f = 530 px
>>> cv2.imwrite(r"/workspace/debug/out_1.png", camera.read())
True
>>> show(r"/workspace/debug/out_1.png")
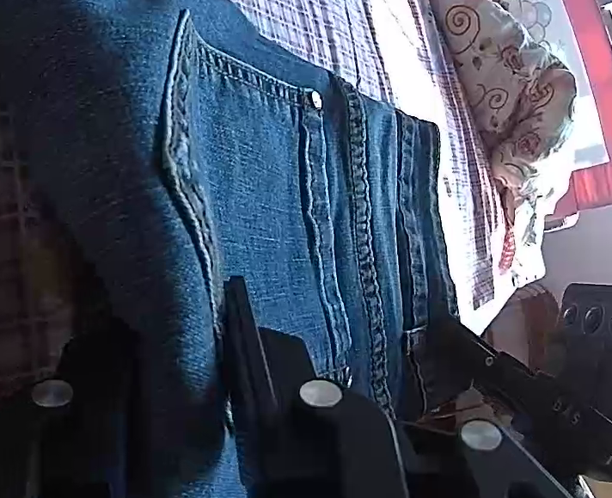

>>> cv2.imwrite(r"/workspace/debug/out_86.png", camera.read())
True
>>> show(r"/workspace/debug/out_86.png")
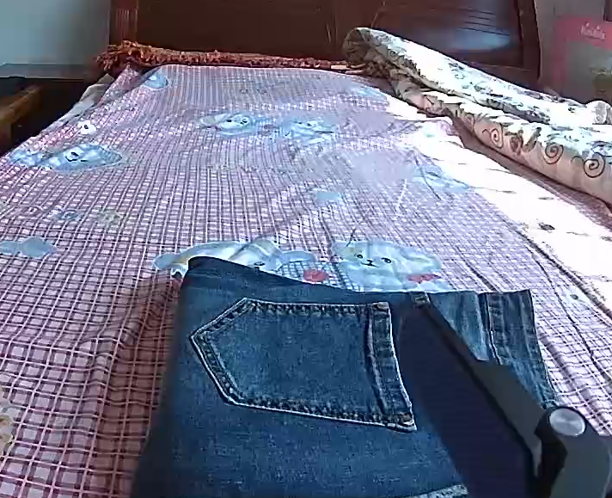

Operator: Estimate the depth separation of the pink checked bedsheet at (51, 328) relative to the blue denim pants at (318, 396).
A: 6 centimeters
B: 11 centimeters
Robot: A: 6 centimeters
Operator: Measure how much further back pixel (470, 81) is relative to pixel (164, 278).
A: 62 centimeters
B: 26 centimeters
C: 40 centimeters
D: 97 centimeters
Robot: D: 97 centimeters
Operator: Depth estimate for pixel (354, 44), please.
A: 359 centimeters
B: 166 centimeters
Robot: B: 166 centimeters
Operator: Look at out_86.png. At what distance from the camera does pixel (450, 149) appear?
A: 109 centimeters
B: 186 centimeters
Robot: A: 109 centimeters
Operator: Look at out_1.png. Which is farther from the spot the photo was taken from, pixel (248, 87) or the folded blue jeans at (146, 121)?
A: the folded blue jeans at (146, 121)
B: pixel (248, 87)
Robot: B: pixel (248, 87)
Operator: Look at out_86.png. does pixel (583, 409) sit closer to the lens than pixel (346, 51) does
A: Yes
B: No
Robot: A: Yes
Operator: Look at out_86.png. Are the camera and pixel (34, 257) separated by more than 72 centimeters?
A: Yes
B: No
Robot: B: No
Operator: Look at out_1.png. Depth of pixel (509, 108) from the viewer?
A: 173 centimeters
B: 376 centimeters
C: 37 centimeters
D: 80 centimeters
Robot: D: 80 centimeters
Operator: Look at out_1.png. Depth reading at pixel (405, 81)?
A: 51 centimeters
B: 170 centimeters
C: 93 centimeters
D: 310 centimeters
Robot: A: 51 centimeters
